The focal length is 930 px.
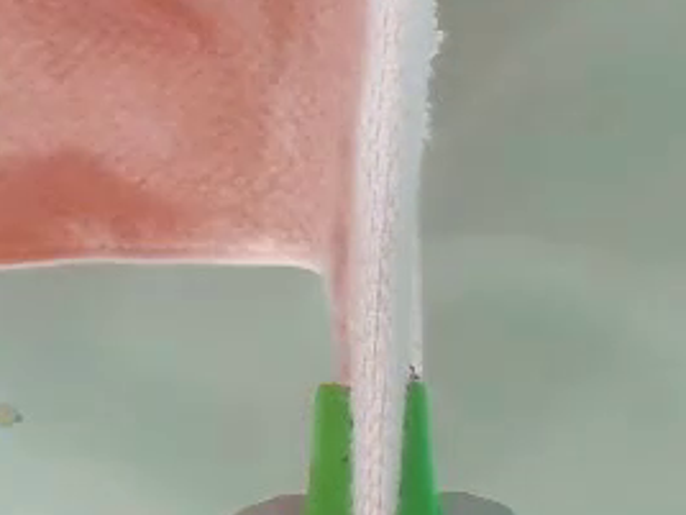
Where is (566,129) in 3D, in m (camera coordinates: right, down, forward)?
(0.114, -0.065, 0.461)

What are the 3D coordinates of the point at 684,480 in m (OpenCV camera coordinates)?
(0.201, 0.135, 0.516)

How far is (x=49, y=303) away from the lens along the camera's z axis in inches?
20.46

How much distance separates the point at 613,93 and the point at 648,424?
0.191 meters

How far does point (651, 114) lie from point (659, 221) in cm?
5.8

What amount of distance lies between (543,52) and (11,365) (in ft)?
1.166

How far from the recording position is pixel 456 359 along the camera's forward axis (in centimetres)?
50.6

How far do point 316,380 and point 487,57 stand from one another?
19.7cm

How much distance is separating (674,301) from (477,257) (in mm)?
112

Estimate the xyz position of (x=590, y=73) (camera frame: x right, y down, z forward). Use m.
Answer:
(0.125, -0.092, 0.452)

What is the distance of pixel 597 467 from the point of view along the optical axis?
20.40 inches

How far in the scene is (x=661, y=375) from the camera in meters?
0.498

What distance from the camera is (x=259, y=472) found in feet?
1.770

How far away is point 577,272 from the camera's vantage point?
484mm

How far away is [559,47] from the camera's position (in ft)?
1.473

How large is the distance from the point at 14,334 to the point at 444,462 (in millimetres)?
263

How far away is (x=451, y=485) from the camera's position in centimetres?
53.1

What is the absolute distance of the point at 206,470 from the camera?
0.544 metres
